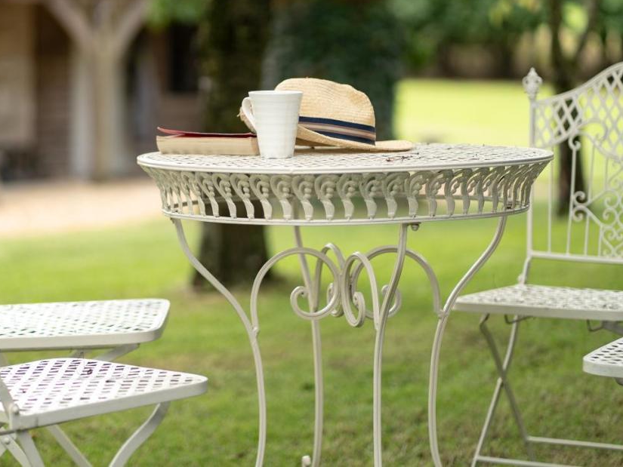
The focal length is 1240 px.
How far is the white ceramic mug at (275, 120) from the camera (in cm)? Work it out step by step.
Edge pixels: (271, 90), (271, 158)
Physical size ≈ 15.9 cm
Size in pixels = 158 − 90 = 68 px
Distance = focal length × physical size ÷ size in pixels = 1240 × 15.9 ÷ 68 = 289.9 cm
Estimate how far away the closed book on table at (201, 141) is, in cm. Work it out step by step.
Edge pixels: (156, 141), (257, 143)
Physical size ≈ 25.2 cm
Size in pixels = √((257 − 156)² + (143 − 141)²) = 101 px
Distance = focal length × physical size ÷ size in pixels = 1240 × 25.2 ÷ 101 = 309.4 cm
